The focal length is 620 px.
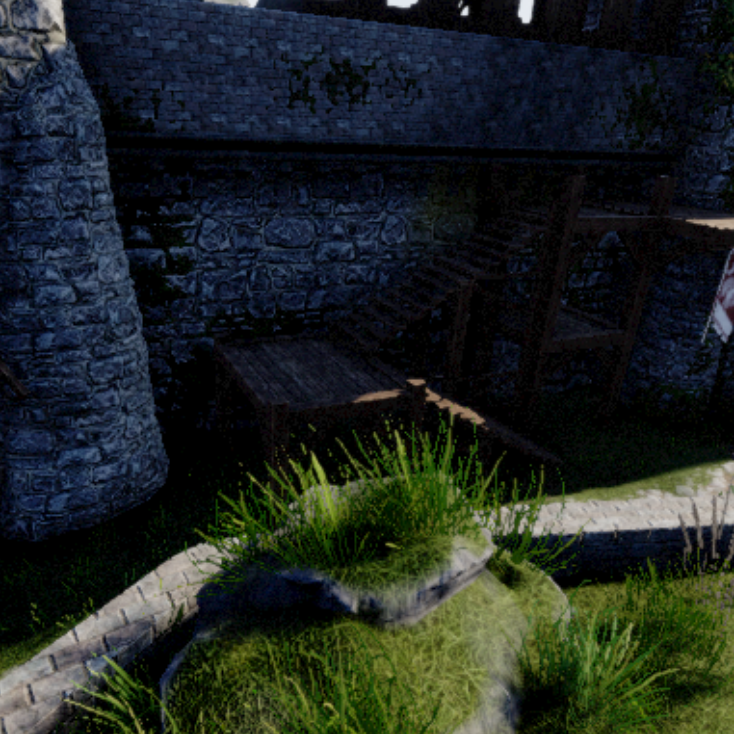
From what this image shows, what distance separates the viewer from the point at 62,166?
425 inches

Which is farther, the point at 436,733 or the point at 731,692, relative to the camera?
the point at 731,692

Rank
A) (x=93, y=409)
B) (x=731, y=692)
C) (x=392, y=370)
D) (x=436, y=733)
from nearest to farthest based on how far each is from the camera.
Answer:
(x=436, y=733) → (x=731, y=692) → (x=93, y=409) → (x=392, y=370)

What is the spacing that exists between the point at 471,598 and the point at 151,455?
10.7 metres

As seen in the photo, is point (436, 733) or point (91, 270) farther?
point (91, 270)

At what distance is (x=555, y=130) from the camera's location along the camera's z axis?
17.8m

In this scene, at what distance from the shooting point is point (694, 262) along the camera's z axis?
18.9 metres

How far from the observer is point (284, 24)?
1353cm

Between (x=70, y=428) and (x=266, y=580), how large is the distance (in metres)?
9.44

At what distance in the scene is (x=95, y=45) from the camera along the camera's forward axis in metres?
12.0

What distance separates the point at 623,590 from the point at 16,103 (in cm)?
1157

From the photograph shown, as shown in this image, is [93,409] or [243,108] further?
[243,108]

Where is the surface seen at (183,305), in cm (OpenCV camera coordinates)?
(-460, -151, 1512)

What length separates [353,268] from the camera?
17.0 m

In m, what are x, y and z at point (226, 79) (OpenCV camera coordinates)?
(-3.07, -6.13, 13.36)

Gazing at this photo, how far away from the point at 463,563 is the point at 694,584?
336 centimetres

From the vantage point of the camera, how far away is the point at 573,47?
56.3 ft

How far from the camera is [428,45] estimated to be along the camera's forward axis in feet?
50.0

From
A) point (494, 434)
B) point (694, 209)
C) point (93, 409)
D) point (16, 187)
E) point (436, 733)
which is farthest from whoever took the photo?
point (694, 209)

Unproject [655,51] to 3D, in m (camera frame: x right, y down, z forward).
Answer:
(8.57, -9.43, 19.72)

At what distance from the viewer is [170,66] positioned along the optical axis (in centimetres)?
1276

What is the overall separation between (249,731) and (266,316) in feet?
44.3

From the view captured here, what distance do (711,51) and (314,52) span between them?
40.6 ft
